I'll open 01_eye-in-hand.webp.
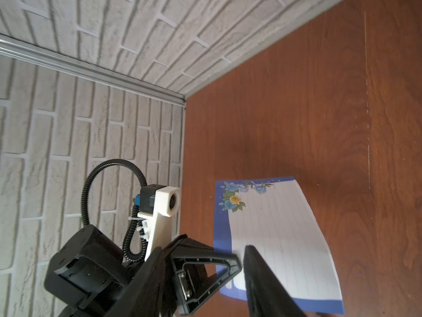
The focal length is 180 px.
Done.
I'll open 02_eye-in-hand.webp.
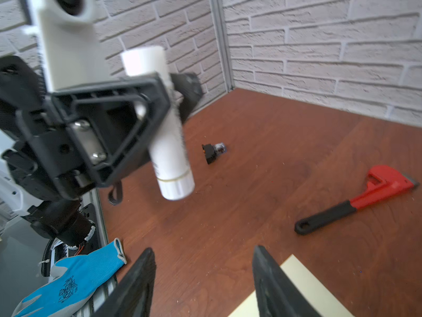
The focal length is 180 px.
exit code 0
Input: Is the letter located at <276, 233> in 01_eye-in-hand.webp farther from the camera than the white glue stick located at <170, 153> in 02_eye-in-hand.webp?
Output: Yes
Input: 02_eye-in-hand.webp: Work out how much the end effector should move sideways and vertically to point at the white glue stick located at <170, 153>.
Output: Left 19 millimeters and up 38 millimeters
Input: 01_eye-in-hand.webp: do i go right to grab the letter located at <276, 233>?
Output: Yes
